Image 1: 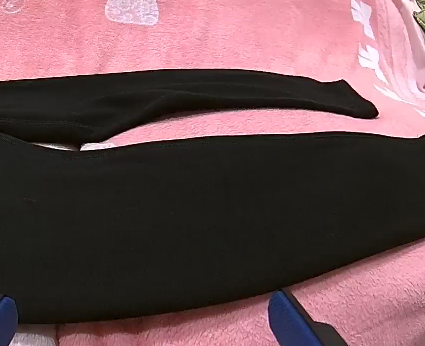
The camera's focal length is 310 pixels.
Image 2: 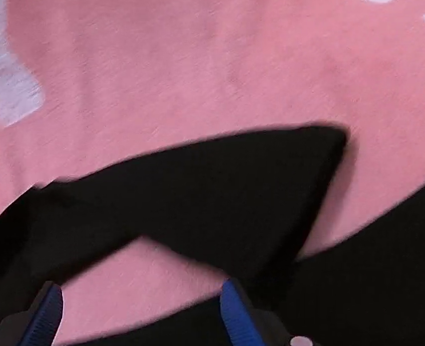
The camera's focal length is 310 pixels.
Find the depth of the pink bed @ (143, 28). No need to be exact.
Around 35 cm
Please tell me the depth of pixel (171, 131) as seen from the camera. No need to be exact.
Around 28 cm
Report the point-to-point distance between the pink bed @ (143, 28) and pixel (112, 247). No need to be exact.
Around 27 cm
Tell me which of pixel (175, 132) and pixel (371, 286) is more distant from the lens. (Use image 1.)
Pixel (175, 132)
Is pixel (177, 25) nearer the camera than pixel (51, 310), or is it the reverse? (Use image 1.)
Pixel (51, 310)
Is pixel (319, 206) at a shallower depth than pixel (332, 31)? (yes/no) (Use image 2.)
Yes
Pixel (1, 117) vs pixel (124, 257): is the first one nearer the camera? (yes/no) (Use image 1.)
No
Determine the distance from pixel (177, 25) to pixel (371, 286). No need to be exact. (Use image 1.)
Around 50 cm
